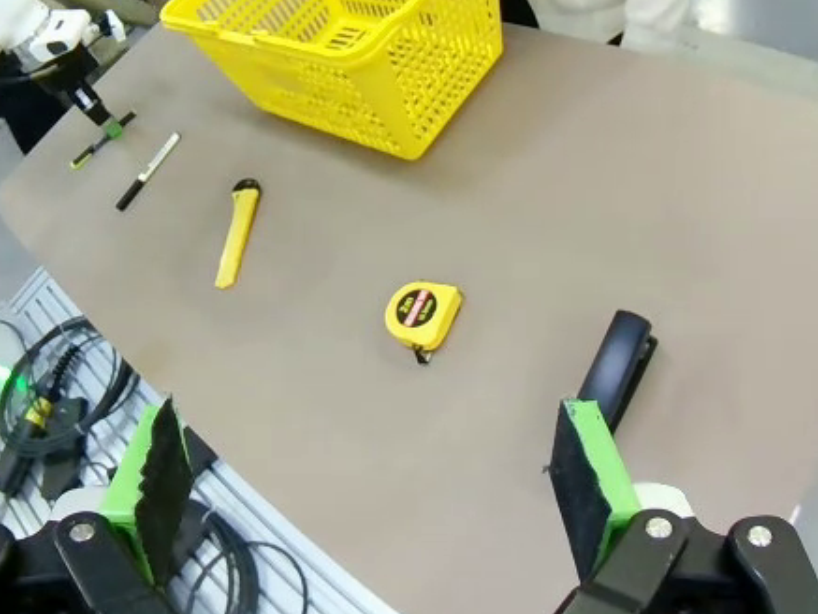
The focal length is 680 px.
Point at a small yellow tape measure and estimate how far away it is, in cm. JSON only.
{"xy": [422, 311], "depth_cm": 58.3}
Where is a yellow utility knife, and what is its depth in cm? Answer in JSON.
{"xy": [246, 193], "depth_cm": 81.6}
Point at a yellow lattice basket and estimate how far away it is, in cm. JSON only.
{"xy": [347, 12], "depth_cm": 91.2}
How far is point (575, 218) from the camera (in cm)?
61.1
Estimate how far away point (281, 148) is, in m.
0.899
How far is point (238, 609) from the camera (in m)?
0.524
